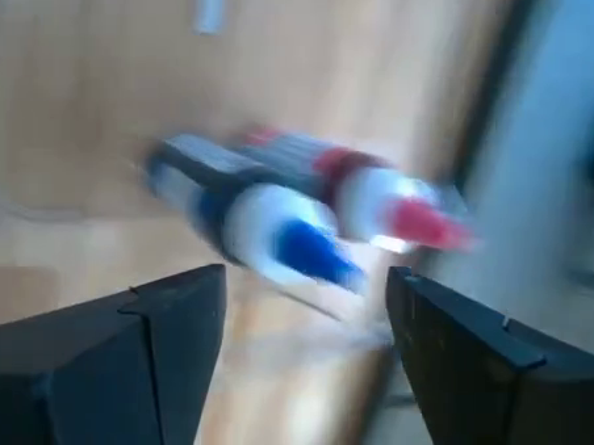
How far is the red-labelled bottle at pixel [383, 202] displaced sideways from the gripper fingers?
Right 0.027 m

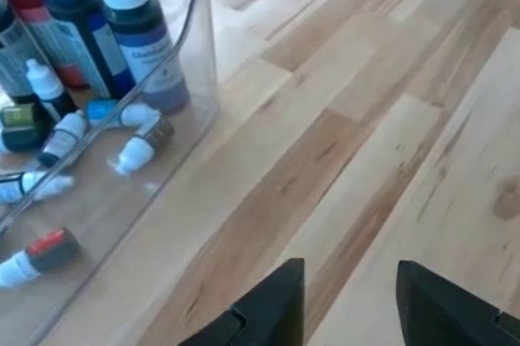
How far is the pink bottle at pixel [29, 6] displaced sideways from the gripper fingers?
Left 0.197 m

